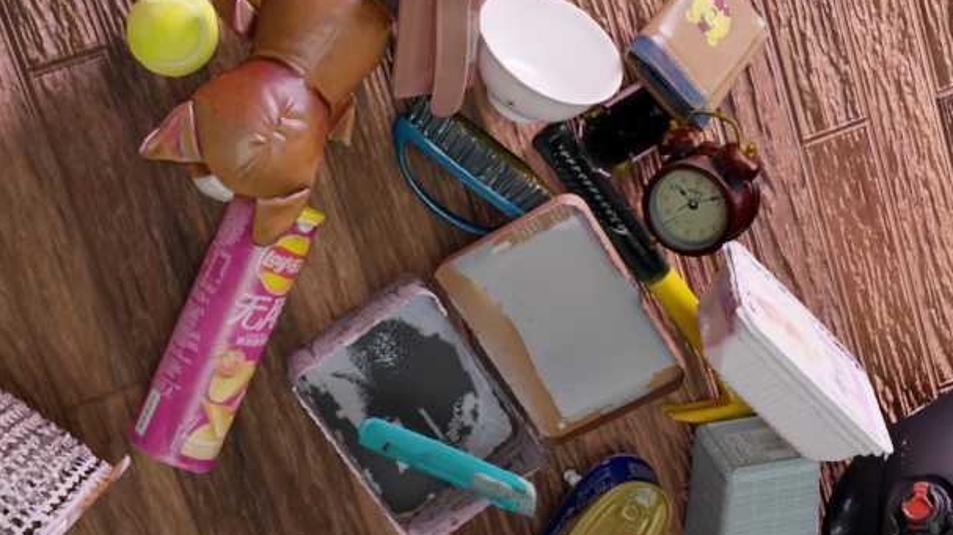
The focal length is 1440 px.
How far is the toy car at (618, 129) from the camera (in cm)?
112.7
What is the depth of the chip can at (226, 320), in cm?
107.3
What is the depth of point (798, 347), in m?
1.085
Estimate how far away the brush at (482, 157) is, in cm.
110.2
